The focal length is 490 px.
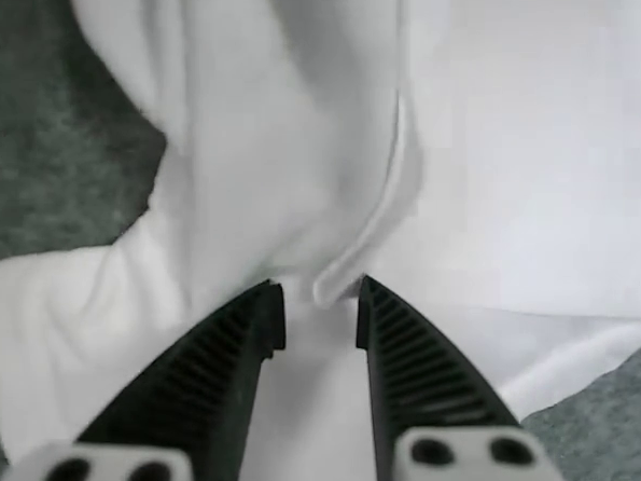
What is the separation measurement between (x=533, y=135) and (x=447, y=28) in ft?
0.131

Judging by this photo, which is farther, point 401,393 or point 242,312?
point 242,312

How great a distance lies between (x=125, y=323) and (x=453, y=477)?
0.290 feet

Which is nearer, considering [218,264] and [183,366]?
[183,366]

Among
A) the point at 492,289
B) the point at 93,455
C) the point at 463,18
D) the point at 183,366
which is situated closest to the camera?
the point at 93,455

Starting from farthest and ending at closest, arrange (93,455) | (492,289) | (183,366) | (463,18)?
(492,289)
(463,18)
(183,366)
(93,455)

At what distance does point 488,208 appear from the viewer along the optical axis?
14.2cm

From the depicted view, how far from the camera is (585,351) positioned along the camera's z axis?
0.166m

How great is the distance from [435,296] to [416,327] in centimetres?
4.1

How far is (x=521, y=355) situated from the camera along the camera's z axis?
0.526ft

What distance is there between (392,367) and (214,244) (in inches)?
2.16

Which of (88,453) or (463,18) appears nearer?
(88,453)

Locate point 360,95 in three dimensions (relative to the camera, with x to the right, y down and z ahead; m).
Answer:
(0.010, -0.036, 0.121)

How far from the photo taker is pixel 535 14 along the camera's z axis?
0.127 metres

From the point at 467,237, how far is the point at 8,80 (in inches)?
4.76

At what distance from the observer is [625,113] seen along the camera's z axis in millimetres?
141

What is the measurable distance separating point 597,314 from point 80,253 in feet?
0.509

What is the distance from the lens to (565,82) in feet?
0.442

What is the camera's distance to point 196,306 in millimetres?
128

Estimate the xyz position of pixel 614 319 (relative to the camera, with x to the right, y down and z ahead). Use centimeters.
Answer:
(9.7, 2.6, 16.2)

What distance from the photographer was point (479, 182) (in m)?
0.139

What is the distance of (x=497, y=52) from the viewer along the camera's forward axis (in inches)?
5.03

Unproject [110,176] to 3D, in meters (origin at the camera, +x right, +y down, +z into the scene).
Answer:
(-0.049, -0.015, 0.115)
